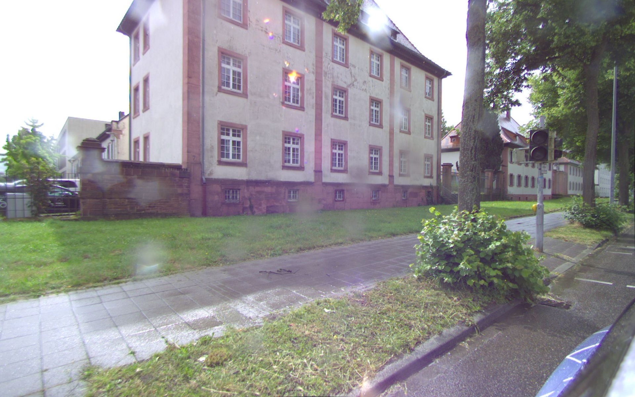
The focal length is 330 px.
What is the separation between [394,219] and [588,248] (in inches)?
239

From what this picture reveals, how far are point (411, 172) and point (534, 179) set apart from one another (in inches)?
1302

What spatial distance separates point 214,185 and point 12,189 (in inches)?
284

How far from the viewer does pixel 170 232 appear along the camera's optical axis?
8432 millimetres

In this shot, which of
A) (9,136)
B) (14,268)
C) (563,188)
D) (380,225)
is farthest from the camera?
(563,188)

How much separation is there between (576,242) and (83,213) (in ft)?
53.0

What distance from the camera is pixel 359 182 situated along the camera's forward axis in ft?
72.7

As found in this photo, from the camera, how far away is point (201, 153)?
584 inches

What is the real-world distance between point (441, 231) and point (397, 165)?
20.8 metres

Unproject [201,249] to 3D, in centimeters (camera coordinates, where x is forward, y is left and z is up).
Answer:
(691, 236, -112)

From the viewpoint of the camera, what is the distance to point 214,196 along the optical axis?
15.2 metres

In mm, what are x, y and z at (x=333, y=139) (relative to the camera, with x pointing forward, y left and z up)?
(20484, -1257, 3301)

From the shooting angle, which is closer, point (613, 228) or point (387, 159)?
point (613, 228)

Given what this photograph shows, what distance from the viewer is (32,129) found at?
1184 inches

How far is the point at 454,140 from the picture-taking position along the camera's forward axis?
47238mm

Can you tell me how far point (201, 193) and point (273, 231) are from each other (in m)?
6.94

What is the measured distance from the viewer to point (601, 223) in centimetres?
1230

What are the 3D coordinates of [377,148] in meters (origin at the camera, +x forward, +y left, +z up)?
(23.69, -4.62, 3.23)

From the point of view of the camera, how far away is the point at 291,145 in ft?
60.8

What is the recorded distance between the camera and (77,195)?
463 inches

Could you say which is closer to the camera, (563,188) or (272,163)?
(272,163)

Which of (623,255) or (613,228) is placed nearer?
(623,255)

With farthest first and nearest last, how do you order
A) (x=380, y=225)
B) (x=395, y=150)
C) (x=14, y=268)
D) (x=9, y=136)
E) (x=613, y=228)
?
1. (x=9, y=136)
2. (x=395, y=150)
3. (x=613, y=228)
4. (x=380, y=225)
5. (x=14, y=268)
